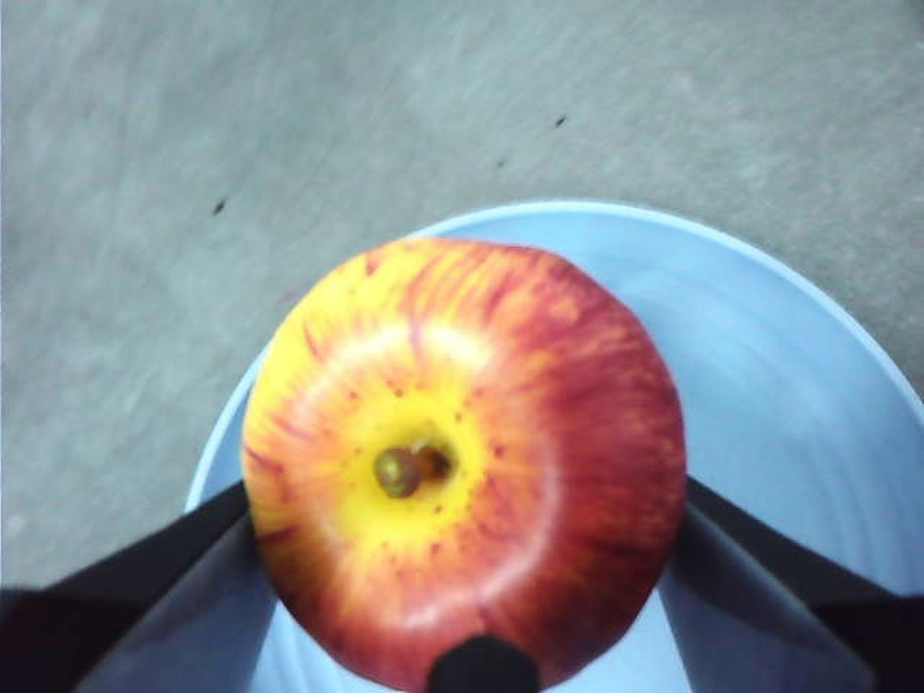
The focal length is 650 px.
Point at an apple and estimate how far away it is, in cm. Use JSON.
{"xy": [464, 455], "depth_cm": 9.7}
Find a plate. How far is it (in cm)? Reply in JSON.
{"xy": [803, 419], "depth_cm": 19.6}
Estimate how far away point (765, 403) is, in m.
0.198
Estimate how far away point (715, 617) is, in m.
0.103
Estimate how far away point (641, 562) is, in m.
0.097
